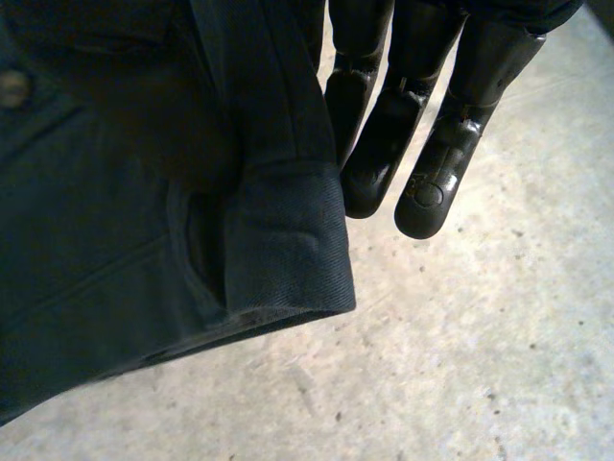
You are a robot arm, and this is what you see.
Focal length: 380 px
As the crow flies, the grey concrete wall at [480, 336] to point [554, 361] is 15.5 cm.
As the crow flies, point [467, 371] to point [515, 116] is 59.5 cm.
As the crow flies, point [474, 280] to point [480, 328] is 8.4 cm.
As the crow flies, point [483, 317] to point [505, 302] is 6.0 cm.
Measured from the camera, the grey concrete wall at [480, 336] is 63.8 cm away.
